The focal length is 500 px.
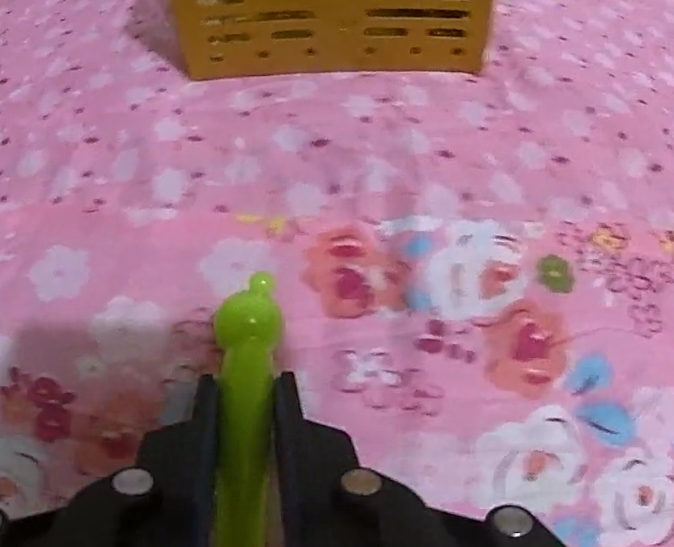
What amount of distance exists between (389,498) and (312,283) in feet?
0.309

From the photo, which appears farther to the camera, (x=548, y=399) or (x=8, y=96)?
(x=8, y=96)

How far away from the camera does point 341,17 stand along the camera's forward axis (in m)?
0.207

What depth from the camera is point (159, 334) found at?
0.149 metres

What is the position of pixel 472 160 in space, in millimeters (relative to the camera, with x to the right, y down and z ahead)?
(56, -45, 194)

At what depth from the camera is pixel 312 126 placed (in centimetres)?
20.3

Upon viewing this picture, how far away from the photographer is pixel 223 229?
172 millimetres

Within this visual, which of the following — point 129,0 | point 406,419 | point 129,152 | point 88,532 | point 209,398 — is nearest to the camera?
point 88,532

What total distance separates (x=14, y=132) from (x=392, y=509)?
0.241 metres

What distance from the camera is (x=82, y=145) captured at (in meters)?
0.198

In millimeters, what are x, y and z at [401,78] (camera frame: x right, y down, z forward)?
(34, -93, 228)

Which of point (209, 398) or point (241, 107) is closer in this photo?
point (209, 398)

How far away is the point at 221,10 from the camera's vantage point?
0.651ft

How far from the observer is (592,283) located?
164 mm

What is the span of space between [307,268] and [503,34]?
0.195m

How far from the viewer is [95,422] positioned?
0.432 ft

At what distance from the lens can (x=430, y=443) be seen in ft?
0.436

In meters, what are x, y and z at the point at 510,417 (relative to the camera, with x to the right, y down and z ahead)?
(0.052, 0.042, 0.137)

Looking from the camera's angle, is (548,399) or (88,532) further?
(548,399)

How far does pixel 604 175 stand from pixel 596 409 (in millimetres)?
105

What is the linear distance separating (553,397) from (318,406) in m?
0.073

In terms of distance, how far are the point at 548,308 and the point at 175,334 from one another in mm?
123

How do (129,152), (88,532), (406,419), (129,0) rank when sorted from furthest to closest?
(129,0) > (129,152) > (406,419) > (88,532)
